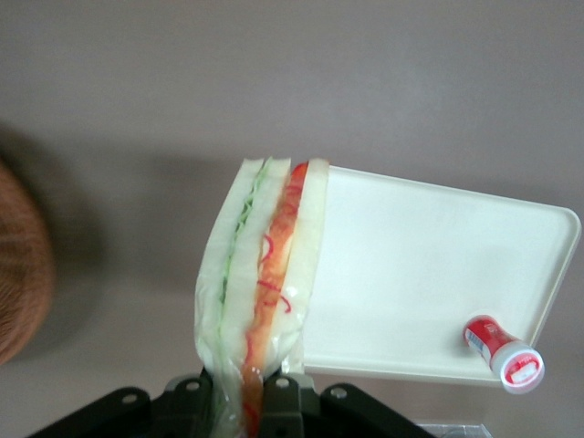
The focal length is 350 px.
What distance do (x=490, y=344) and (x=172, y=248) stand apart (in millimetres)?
395

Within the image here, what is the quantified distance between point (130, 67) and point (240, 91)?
112 mm

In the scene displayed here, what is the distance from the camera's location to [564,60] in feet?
1.31

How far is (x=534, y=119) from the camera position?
414mm

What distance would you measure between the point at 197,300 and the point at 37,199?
34.5cm

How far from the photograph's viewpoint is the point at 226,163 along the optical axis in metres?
0.39

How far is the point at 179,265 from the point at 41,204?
0.520 feet

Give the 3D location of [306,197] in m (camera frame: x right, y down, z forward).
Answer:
(0.005, -0.011, 0.154)

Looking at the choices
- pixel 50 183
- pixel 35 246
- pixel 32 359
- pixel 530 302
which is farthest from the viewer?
pixel 530 302

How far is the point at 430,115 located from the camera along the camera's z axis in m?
0.40

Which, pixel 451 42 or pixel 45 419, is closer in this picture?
pixel 451 42

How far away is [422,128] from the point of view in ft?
1.32

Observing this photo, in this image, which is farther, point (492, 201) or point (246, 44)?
point (492, 201)

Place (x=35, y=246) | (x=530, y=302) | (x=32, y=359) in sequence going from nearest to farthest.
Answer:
(x=35, y=246)
(x=32, y=359)
(x=530, y=302)

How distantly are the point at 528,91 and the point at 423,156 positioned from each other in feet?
0.46

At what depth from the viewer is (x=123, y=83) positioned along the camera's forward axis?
360 mm

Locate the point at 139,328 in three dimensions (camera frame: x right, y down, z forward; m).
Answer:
(-0.188, 0.128, 0.427)

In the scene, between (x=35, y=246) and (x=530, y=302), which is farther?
(x=530, y=302)

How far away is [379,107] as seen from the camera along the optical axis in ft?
1.28

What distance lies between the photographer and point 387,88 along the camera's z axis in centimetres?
38.7

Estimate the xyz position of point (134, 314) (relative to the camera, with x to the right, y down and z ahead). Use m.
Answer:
(-0.191, 0.108, 0.422)

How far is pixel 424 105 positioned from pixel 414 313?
258 millimetres

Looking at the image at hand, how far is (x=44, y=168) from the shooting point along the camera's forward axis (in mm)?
371
